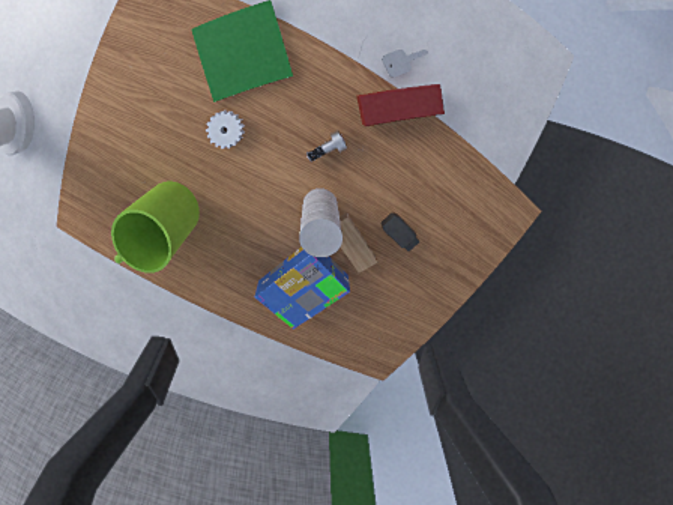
Between the key at (400, 62) and pixel (368, 462), the distance is 93.8 in.
From where the picture was taken, the bolt at (328, 146) is about 12.0 in away.
In camera coordinates, the gear at (221, 134) has a depth of 11.6 in.
